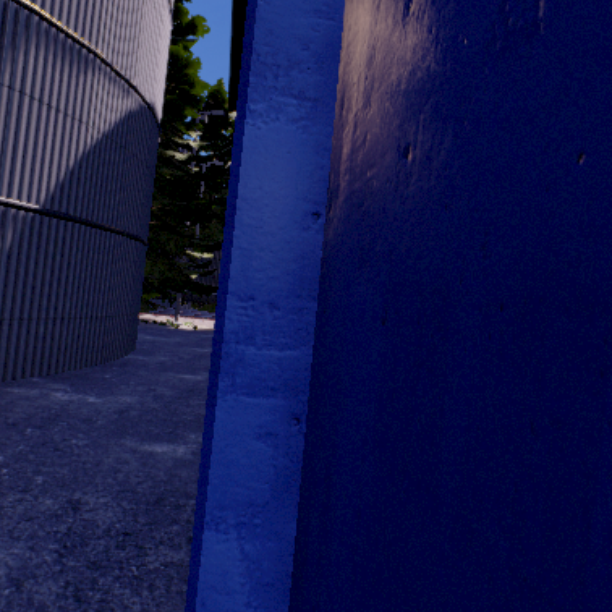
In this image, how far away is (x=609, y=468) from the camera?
66 cm

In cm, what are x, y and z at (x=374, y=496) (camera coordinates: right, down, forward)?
(19, 53, 151)

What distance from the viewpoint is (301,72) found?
101 inches

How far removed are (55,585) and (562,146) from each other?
3.41 meters

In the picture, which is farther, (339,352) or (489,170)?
(339,352)

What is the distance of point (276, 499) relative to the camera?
2612 mm

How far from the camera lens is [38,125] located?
26.4 feet

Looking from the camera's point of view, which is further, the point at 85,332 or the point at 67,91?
the point at 85,332

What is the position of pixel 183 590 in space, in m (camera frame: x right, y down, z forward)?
(-0.73, 1.65, 3.13)

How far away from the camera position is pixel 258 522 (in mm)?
2601

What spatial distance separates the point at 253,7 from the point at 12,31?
6999mm

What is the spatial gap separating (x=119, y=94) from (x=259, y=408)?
9533mm

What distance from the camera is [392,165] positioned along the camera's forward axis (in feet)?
5.21

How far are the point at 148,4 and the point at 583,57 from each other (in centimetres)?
1251

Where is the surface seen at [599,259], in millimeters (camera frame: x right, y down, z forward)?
(382, -63, 696)

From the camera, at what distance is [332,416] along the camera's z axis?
208 centimetres

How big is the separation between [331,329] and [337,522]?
75cm

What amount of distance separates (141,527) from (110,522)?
0.24 metres

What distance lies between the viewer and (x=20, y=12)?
7.49 m

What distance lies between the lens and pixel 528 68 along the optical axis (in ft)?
2.91

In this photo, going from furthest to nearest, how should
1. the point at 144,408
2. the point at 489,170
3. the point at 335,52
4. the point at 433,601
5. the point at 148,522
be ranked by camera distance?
1. the point at 144,408
2. the point at 148,522
3. the point at 335,52
4. the point at 433,601
5. the point at 489,170

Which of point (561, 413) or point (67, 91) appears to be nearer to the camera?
point (561, 413)

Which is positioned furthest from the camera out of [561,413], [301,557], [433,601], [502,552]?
[301,557]
